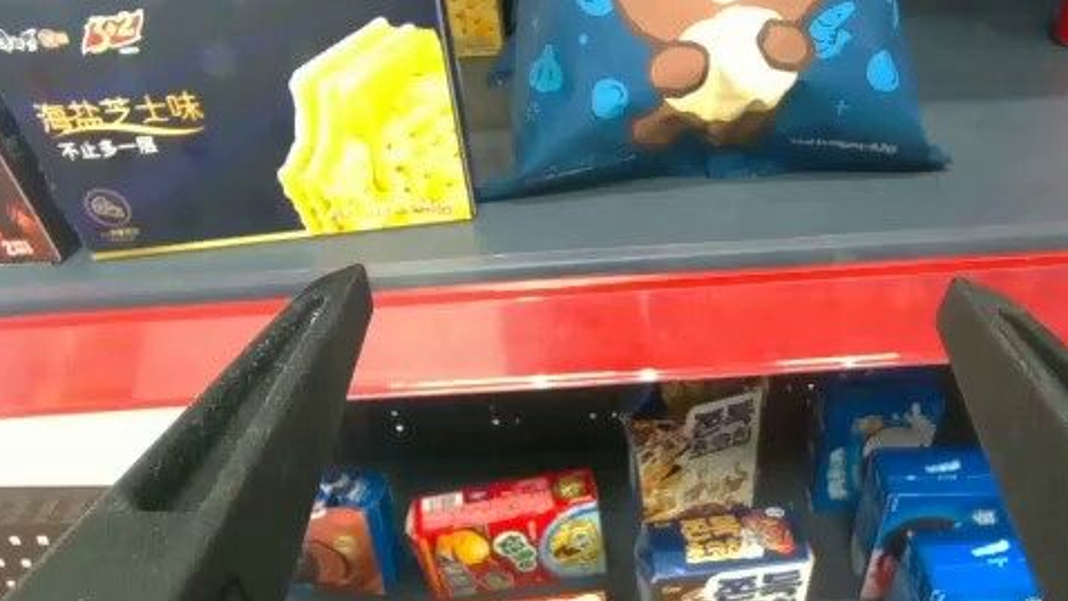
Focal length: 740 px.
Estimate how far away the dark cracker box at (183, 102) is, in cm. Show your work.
Real size: about 15.7 cm
Edge pixels: (15, 120), (453, 75)
Size in pixels = sqrt((453 - 15)^2 + (120 - 75)^2) = 440 px
Depth = focal length * real size / size in pixels = 740 * 15.7 / 440 = 26.4 cm
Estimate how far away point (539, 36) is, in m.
0.286
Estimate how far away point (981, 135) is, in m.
0.341
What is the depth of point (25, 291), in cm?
28.0
